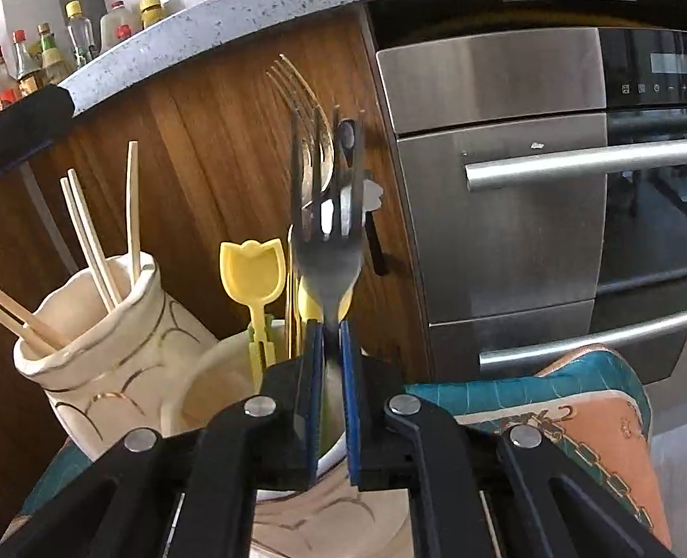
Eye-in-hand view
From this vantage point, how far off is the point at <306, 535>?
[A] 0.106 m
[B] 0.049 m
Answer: [A]
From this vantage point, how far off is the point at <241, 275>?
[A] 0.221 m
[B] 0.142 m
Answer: [B]
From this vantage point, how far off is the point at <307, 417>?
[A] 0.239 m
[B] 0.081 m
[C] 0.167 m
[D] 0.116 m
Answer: [B]
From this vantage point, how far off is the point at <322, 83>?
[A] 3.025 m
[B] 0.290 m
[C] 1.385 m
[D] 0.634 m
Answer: [B]
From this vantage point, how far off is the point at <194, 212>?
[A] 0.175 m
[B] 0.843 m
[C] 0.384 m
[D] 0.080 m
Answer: [C]
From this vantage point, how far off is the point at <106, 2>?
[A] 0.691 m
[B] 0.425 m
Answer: [A]
